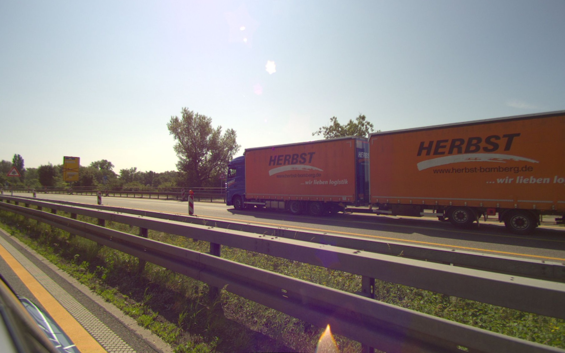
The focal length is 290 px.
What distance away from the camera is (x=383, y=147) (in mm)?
13714

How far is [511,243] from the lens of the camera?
9.36 metres

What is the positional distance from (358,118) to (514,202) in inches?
714

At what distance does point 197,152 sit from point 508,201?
34.1 metres

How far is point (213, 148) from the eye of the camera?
38.1 metres

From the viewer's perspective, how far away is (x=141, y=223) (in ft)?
34.5

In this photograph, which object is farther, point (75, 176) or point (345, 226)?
point (75, 176)

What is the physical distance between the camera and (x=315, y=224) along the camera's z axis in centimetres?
1363

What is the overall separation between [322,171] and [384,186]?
319 cm

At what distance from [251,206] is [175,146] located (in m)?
28.4

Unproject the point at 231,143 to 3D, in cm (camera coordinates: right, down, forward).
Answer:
(-623, -407, 3907)

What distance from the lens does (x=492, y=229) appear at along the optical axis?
35.7 feet

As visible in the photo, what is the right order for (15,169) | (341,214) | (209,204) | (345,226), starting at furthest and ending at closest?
(209,204) → (15,169) → (341,214) → (345,226)

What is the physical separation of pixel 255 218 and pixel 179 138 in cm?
2790

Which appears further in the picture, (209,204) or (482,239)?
(209,204)

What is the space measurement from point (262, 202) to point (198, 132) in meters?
24.2

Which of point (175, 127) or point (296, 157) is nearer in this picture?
point (296, 157)

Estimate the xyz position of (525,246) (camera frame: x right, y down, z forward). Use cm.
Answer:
(723, 200, 859)

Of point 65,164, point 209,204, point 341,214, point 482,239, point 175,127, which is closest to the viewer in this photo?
point 482,239

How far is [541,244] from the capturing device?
30.9 feet

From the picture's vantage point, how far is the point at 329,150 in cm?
1515

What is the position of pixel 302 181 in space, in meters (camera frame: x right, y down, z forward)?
(1.38, 0.34, 16.22)

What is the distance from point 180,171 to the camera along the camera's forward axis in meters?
39.5
